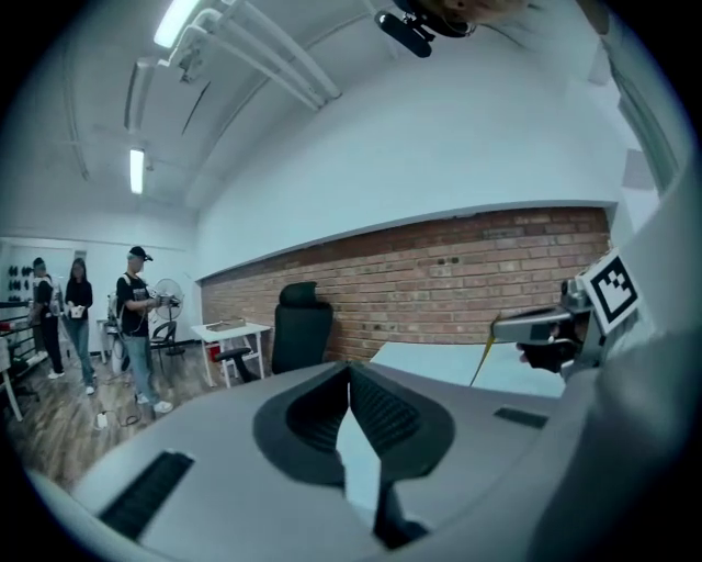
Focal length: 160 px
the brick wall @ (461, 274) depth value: 0.748m
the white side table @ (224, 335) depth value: 1.164m
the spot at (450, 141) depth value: 0.629m
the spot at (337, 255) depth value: 1.129m
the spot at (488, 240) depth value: 0.675m
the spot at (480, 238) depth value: 0.694m
